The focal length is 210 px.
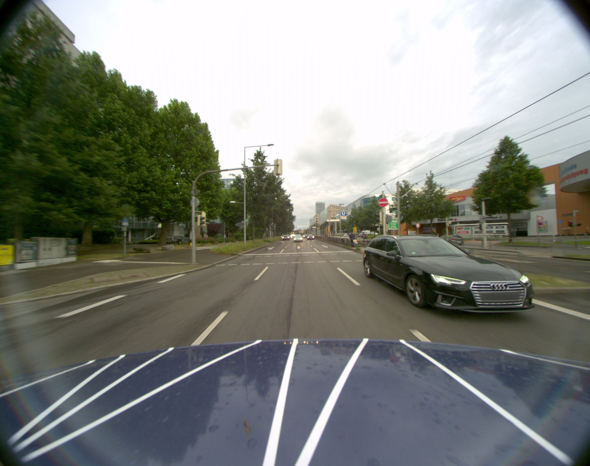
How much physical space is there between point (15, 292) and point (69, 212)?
15.9 ft

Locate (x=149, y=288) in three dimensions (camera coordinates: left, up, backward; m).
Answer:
(5.07, -1.84, -7.15)

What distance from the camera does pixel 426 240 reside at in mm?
42000

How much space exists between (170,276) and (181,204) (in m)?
15.4

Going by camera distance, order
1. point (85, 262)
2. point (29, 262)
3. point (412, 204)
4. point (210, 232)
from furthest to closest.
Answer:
point (210, 232), point (412, 204), point (85, 262), point (29, 262)

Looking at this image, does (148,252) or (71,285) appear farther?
(148,252)

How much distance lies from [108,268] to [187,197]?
1108cm

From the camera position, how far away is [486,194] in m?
27.3

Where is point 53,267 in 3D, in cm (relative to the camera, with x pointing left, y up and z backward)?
(1237, -165, -1056)

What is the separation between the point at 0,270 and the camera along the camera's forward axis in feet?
28.8

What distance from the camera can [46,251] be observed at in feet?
34.5

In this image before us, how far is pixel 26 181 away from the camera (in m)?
9.61

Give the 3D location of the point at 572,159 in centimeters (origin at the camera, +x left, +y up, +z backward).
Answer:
(-5130, 1411, -3846)

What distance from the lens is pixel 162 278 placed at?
8571 millimetres

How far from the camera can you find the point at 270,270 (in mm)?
9717

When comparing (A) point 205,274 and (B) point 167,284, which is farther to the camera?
(A) point 205,274

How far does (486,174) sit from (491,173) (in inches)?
20.0

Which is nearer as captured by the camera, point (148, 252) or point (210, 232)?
point (148, 252)

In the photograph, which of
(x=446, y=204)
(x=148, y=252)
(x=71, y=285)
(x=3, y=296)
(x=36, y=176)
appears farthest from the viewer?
(x=446, y=204)

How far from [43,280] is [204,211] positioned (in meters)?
15.7

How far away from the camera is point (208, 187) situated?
2352 cm

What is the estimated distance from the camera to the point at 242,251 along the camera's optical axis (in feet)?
61.9

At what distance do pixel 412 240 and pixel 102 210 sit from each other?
1970 inches
